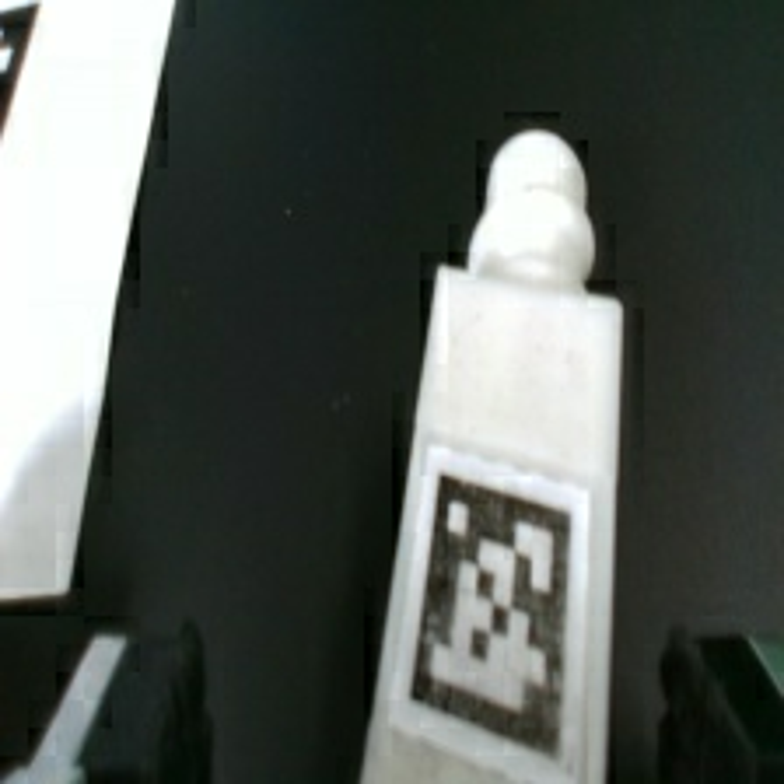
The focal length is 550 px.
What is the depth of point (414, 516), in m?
0.084
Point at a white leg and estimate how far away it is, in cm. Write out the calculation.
Location: (519, 421)
Endpoints: (412, 456), (619, 464)
Span in the image = √((619 − 412)² + (464 − 456)²) = 207 px
Physical span ≈ 3.2 cm
Distance = focal length × physical span / span in the image = 550 × 3.2 / 207 = 8.5 cm
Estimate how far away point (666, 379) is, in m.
0.123
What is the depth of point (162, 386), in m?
0.138
